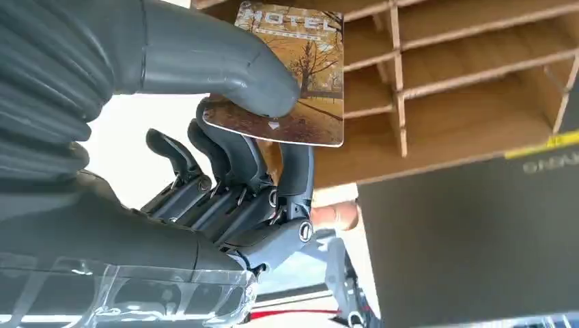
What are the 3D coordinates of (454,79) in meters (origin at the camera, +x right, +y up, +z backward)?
(0.104, 0.055, -0.186)

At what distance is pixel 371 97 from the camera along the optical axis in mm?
211

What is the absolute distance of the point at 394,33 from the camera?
0.164m

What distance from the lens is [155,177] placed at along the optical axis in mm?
463

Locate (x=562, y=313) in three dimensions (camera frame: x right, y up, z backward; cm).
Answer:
(18.5, -10.0, -19.9)

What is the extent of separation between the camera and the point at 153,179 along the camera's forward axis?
1.535 ft

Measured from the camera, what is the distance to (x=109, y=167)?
0.421 metres

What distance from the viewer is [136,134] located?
1.217 feet

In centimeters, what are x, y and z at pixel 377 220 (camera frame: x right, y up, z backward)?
(8.1, -5.0, -27.5)

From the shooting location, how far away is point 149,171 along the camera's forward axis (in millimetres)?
445

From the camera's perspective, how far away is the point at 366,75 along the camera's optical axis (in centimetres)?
22.3

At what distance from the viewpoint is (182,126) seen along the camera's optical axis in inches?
14.41
